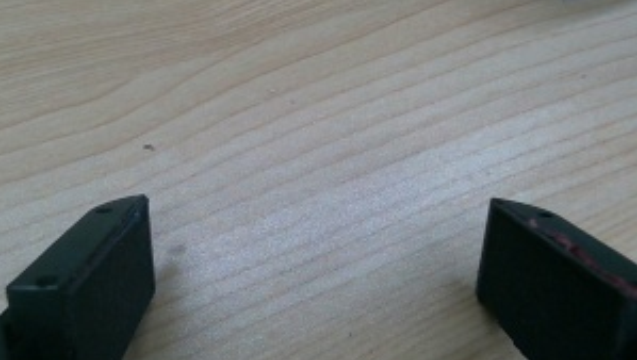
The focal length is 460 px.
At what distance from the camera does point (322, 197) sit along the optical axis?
120 mm

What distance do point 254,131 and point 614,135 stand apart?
0.334ft

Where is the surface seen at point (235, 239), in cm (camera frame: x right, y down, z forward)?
(-2.0, 1.5, 11.2)

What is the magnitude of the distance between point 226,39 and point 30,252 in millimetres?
84

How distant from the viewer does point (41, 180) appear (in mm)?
114

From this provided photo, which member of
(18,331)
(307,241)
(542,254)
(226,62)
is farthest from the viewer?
(226,62)

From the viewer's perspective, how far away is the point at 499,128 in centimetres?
13.7

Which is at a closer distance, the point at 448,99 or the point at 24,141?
the point at 24,141

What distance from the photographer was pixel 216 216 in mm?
114

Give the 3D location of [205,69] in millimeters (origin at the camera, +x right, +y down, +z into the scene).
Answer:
(-34, -33, 138)

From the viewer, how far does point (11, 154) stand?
0.116 m

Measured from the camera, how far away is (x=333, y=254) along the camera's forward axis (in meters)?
0.112

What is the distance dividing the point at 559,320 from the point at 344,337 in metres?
0.045

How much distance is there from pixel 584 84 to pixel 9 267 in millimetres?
167

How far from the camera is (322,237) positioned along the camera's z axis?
0.375ft

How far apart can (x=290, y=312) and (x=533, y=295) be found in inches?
1.96

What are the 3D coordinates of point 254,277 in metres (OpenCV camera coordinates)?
(-0.015, 0.023, 0.107)

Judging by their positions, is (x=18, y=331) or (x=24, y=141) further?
(x=24, y=141)

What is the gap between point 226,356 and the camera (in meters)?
0.098

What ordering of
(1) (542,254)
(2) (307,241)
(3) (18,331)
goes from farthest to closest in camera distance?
(2) (307,241), (1) (542,254), (3) (18,331)

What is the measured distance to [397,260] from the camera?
0.372 ft

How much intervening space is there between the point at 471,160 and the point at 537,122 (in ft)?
0.084

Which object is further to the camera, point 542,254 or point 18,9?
point 18,9
